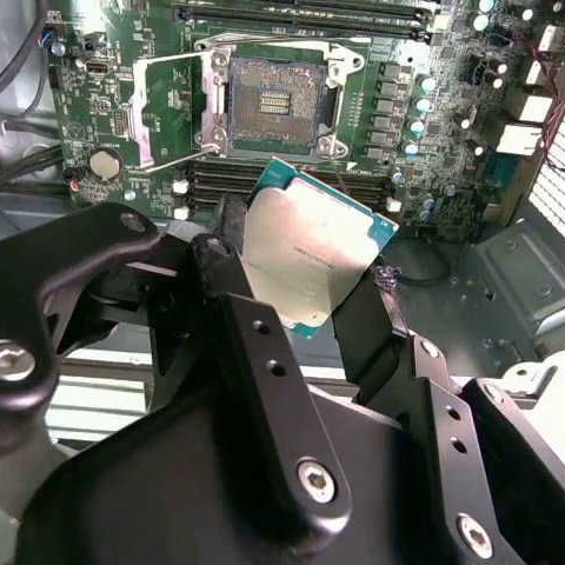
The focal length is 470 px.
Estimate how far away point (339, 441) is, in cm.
8.0
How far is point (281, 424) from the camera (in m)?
0.068
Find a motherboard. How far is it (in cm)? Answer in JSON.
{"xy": [412, 105], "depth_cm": 29.5}
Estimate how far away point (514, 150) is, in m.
0.281
